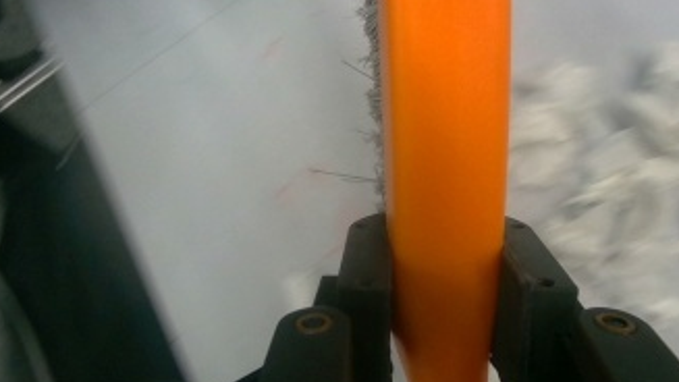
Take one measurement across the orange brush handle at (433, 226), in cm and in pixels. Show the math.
True size ≈ 2.2 cm
Opposite edges: (389, 226), (503, 226)
Size in the image = 503 − 389 = 114 px
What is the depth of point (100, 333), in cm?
30.1
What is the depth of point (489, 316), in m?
0.09
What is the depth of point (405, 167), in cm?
8.3
